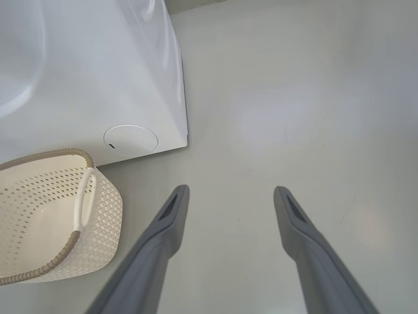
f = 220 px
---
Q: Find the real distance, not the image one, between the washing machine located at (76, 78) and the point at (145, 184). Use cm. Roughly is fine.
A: about 26 cm
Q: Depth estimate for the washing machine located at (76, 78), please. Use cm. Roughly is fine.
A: about 33 cm
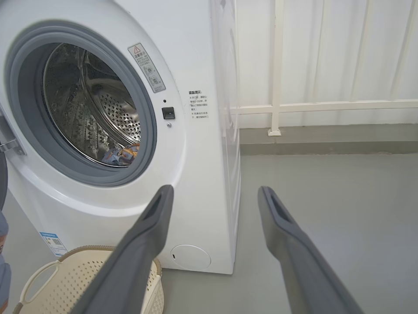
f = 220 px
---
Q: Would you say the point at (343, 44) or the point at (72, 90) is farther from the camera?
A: the point at (343, 44)
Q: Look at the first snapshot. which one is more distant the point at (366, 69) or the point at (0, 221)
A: the point at (366, 69)
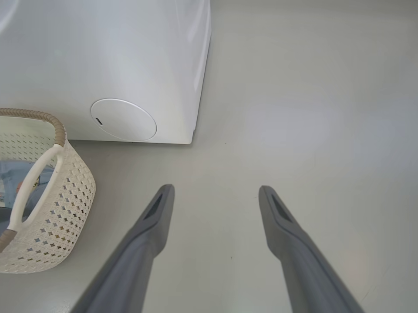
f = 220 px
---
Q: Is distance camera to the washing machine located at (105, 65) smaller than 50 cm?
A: yes
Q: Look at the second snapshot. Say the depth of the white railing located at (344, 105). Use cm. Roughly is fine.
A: about 103 cm
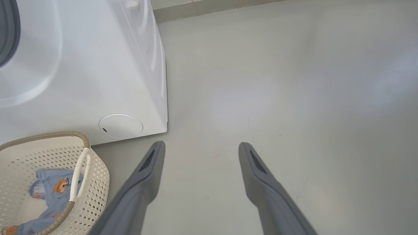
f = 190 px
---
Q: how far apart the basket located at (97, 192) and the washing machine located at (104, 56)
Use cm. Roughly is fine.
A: about 29 cm
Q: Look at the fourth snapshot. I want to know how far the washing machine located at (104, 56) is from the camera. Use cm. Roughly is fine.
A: about 31 cm
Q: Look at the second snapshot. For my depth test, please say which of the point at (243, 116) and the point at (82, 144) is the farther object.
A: the point at (243, 116)
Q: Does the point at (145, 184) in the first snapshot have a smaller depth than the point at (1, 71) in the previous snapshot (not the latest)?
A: no
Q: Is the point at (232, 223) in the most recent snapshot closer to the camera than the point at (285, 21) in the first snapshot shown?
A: yes
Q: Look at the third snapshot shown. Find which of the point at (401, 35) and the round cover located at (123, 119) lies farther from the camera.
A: the point at (401, 35)
